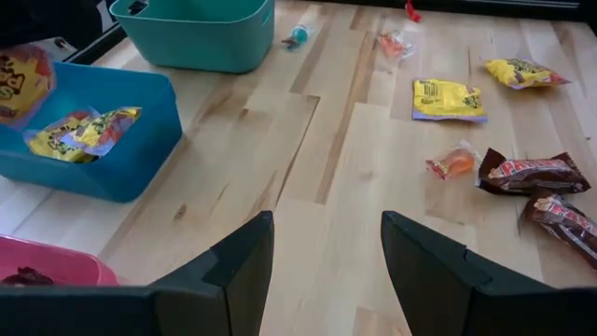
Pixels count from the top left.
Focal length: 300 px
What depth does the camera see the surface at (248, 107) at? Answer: 37.3 cm
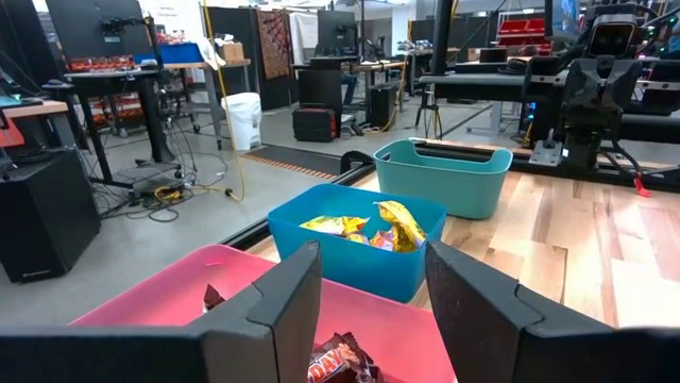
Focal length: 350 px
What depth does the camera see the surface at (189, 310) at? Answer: 33.6 cm
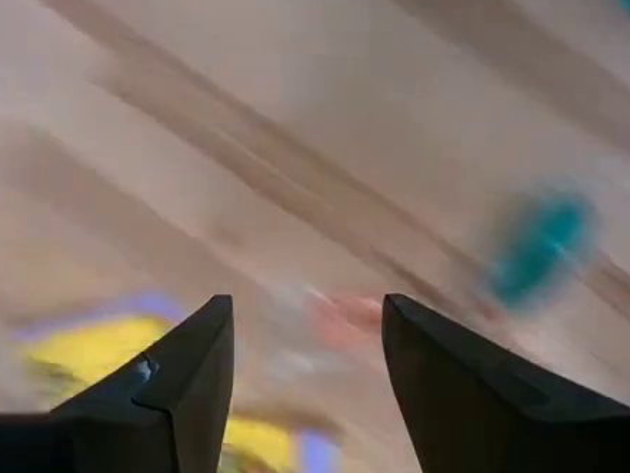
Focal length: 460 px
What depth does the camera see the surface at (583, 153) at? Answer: 15.9 cm
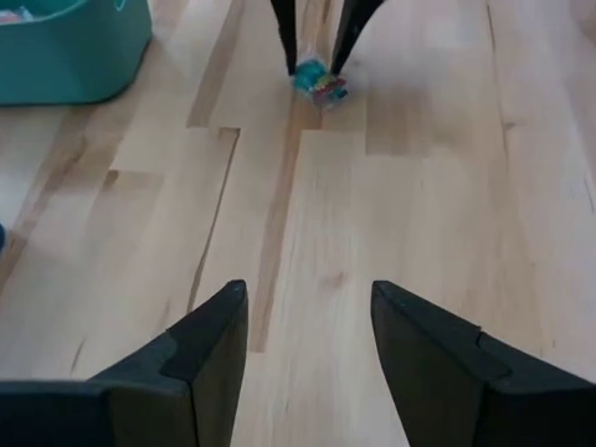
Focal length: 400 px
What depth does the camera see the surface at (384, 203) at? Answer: 24.5 cm
